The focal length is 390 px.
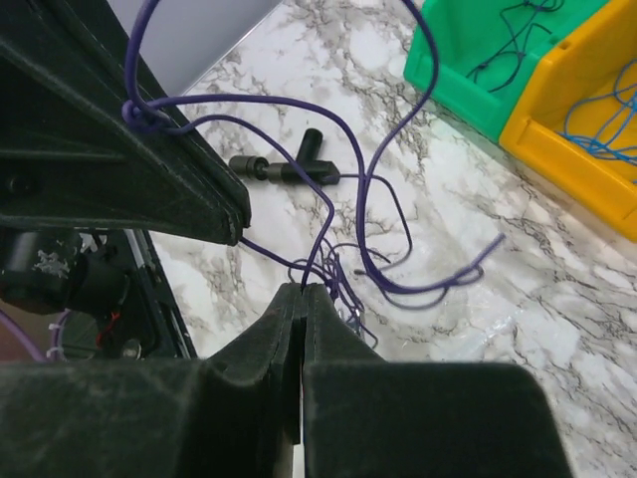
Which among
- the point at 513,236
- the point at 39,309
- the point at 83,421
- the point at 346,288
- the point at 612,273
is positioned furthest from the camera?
the point at 39,309

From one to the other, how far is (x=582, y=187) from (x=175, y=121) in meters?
0.27

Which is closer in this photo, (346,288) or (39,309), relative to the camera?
(346,288)

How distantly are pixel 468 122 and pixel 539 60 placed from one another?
0.07 m

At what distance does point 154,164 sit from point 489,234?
0.27 meters

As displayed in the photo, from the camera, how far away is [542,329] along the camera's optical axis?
27.3 centimetres

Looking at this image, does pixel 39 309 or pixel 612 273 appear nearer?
pixel 612 273

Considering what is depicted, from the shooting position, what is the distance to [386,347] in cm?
31.4

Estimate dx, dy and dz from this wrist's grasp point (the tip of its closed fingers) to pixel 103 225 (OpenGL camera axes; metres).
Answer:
(-0.063, 0.025, 0.026)

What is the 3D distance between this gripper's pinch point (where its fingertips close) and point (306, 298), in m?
0.03

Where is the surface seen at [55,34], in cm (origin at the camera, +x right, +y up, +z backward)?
(-6.8, 5.3, -9.9)

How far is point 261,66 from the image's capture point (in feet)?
1.71

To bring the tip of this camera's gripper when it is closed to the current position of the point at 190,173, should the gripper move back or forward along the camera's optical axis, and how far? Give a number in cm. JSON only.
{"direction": "back", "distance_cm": 3.8}

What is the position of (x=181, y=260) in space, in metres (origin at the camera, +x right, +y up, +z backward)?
(-0.160, -0.022, -0.448)

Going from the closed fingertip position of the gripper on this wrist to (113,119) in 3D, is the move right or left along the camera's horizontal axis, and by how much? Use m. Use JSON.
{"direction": "left", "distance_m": 0.048}

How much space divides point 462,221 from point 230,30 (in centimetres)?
49.2

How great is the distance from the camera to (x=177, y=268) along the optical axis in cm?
44.5

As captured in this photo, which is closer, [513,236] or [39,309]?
[513,236]

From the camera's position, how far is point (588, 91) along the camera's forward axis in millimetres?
306

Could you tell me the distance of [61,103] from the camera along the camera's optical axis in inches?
4.01

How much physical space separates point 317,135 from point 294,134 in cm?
4.7

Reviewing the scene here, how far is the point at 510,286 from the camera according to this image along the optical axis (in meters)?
0.29

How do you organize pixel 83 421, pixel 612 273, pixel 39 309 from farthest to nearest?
1. pixel 39 309
2. pixel 612 273
3. pixel 83 421

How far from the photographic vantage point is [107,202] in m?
0.12

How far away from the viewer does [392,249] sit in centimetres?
34.3

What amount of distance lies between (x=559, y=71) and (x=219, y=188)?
0.26 m

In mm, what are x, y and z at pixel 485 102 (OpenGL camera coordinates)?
(130, 110, -308)
